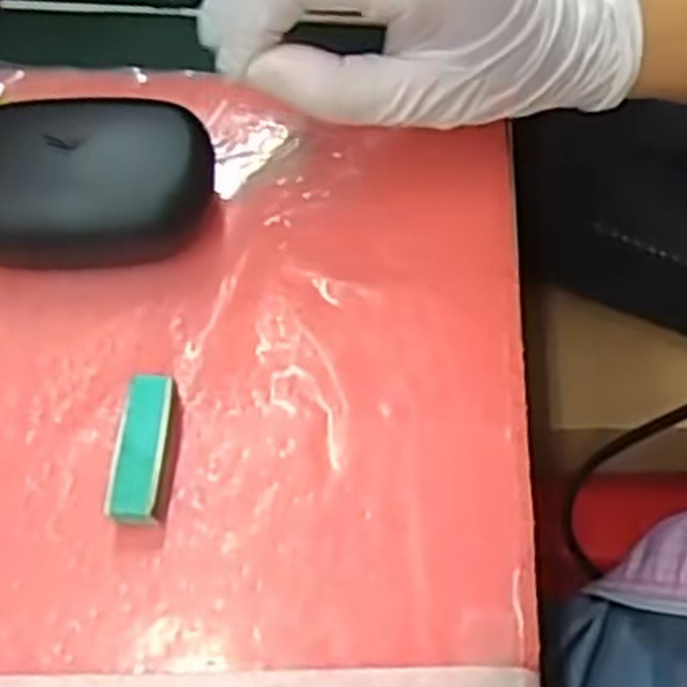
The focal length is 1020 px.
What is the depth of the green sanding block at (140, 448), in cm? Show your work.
Opposite edges: (157, 375), (127, 523)
True size ~ 4.4 cm
Apparent size = sqrt((157 - 127)**2 + (523 - 375)**2) = 151 px
Depth = focal length * true size / apparent size = 1020 * 4.4 / 151 = 29.7 cm
